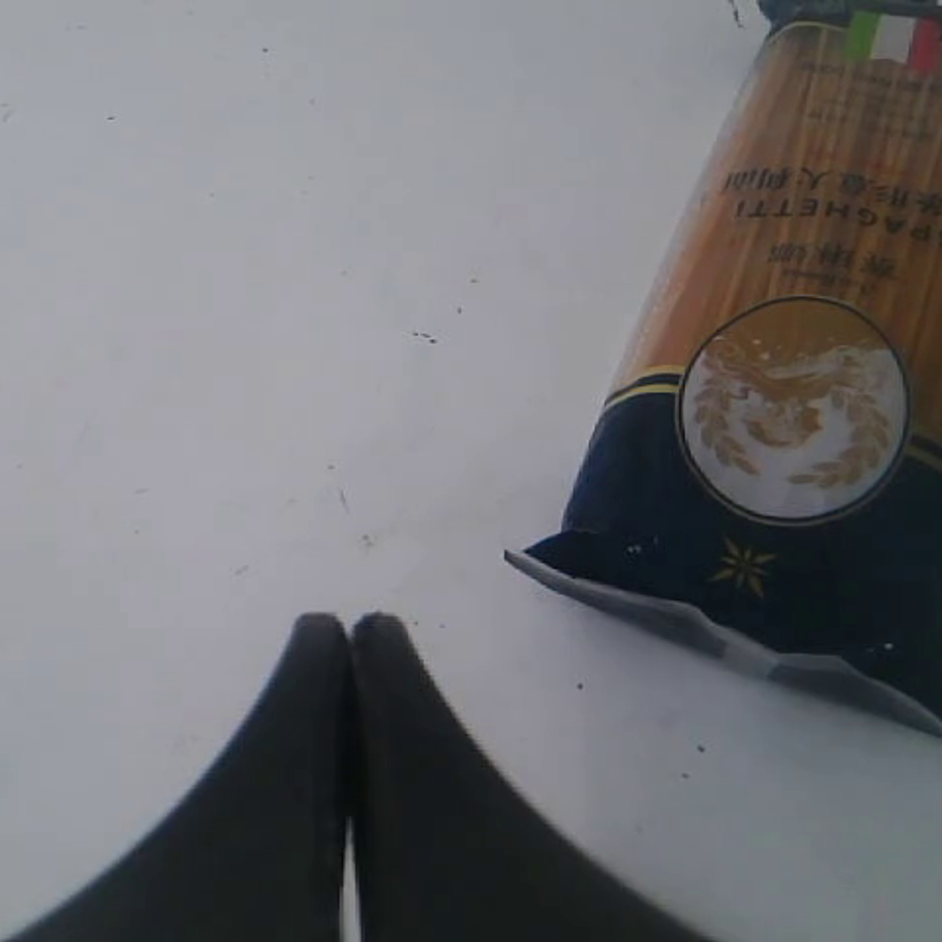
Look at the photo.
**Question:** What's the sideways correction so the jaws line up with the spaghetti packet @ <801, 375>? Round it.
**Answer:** Estimate: 5 inches right.

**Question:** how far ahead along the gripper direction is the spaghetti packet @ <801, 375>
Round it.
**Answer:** 5 inches along the approach axis.

